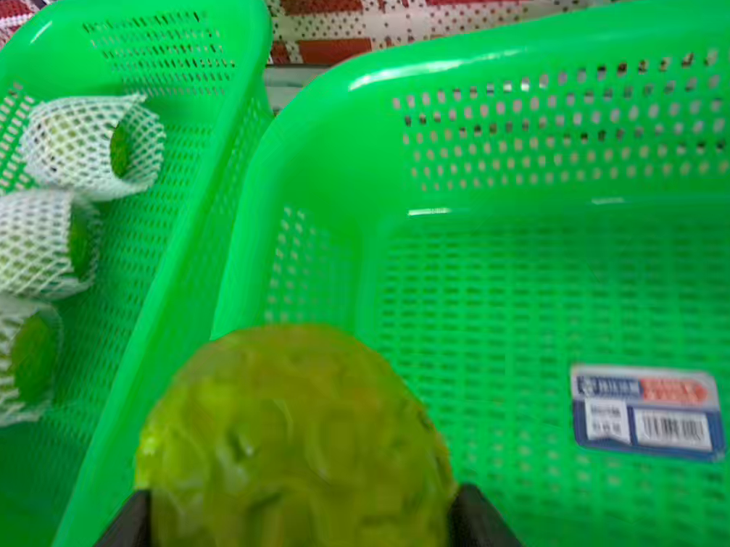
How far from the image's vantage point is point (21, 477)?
320 mm

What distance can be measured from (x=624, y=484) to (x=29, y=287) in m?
0.361

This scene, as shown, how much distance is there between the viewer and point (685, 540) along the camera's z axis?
0.223 metres

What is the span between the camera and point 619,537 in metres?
0.228

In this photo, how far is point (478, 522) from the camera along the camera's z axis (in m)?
0.092

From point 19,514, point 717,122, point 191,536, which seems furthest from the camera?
point 19,514

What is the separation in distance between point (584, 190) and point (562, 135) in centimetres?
3.8

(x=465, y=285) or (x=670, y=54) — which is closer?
(x=670, y=54)

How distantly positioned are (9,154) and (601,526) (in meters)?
0.449

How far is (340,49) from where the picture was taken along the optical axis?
1.297 ft

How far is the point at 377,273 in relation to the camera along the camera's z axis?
295mm

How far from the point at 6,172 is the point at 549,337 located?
404 mm

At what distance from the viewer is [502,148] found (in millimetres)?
258

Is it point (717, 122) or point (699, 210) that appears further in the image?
point (699, 210)

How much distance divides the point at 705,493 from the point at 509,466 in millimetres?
72

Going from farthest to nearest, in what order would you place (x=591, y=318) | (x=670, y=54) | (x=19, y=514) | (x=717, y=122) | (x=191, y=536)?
(x=19, y=514)
(x=591, y=318)
(x=717, y=122)
(x=670, y=54)
(x=191, y=536)

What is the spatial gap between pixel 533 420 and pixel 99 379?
0.925 ft

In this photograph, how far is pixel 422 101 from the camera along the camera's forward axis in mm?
240

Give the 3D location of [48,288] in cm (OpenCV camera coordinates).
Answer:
(-22.7, 1.0, 32.0)

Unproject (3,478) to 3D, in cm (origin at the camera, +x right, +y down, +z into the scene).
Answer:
(-26.0, 13.8, 32.1)

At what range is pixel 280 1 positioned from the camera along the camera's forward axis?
0.365 metres

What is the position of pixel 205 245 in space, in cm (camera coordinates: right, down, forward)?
(-8.3, -1.3, 24.1)

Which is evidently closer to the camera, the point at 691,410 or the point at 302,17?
the point at 691,410
